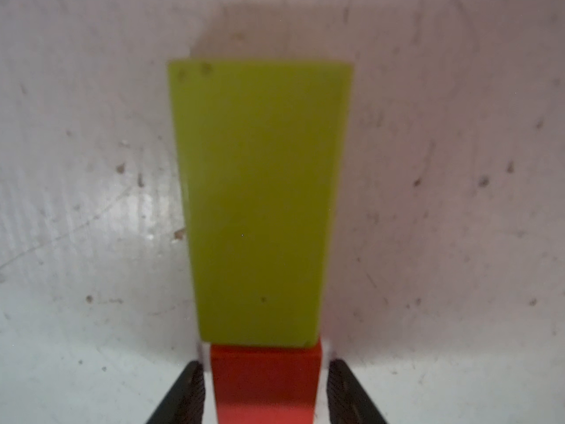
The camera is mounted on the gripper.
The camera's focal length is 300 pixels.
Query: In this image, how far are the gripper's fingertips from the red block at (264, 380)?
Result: 1.3 cm.
